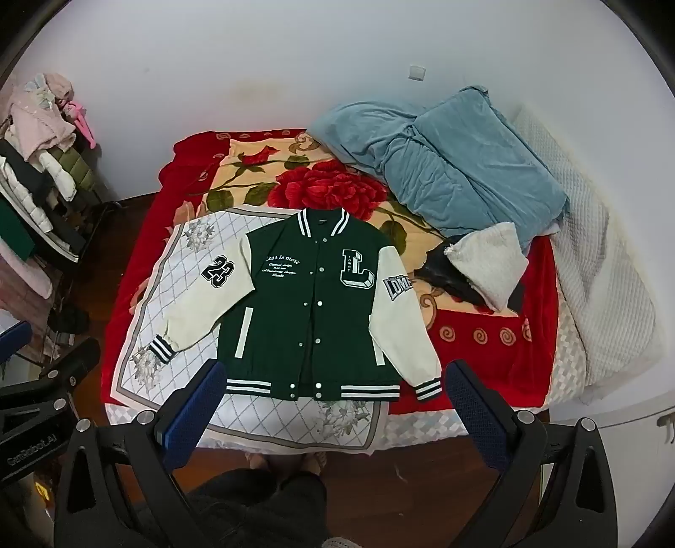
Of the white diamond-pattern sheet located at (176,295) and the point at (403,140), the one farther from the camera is the point at (403,140).
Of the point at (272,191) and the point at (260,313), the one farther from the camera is the point at (272,191).
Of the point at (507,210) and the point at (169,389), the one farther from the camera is the point at (507,210).
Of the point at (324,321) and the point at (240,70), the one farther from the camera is the point at (240,70).
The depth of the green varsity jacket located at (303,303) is 81 cm.
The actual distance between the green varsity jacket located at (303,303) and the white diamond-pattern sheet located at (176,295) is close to 45 cm.
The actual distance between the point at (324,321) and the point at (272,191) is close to 64 cm.
